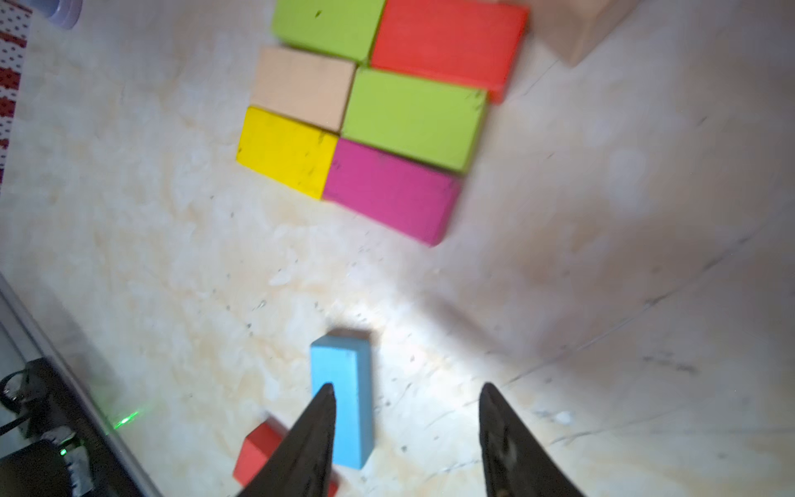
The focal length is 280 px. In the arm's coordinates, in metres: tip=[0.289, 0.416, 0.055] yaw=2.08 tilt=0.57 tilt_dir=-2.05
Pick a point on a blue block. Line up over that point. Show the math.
Blue block: at (346, 365)
Where the gripper would land: (429, 357)
Gap right in the picture ≈ -0.039 m
Gap up in the picture ≈ -0.004 m
Picture right, in the arm's axes = (cos(yaw), sin(yaw)) = (cos(2.08), sin(2.08)) = (-0.487, 0.873)
Picture up, in the arm's axes = (-sin(yaw), cos(yaw)) = (-0.873, -0.487)
Move = gap right * picture right + gap up * picture up = -0.039 * (-0.487, 0.873) + (-0.004) * (-0.873, -0.487) = (0.022, -0.032) m
Target = tip + move = (0.289, 0.416) + (0.022, -0.032) = (0.311, 0.384) m
Length of the move = sqrt(0.022^2 + (-0.032)^2) = 0.039 m
Lined up before moving (within 0.02 m)? 0.039 >= 0.02, so no
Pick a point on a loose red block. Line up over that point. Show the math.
Loose red block: at (259, 447)
Where the gripper would land: (429, 357)
Gap right in the picture ≈ -0.099 m
Gap up in the picture ≈ -0.059 m
Picture right, in the arm's axes = (cos(yaw), sin(yaw)) = (cos(2.08), sin(2.08)) = (-0.487, 0.873)
Picture up, in the arm's axes = (-sin(yaw), cos(yaw)) = (-0.873, -0.487)
Move = gap right * picture right + gap up * picture up = -0.099 * (-0.487, 0.873) + (-0.059) * (-0.873, -0.487) = (0.100, -0.058) m
Target = tip + move = (0.289, 0.416) + (0.100, -0.058) = (0.389, 0.358) m
Length of the move = sqrt(0.100^2 + (-0.058)^2) = 0.116 m
Lined up before moving (within 0.02 m)? 0.116 >= 0.02, so no
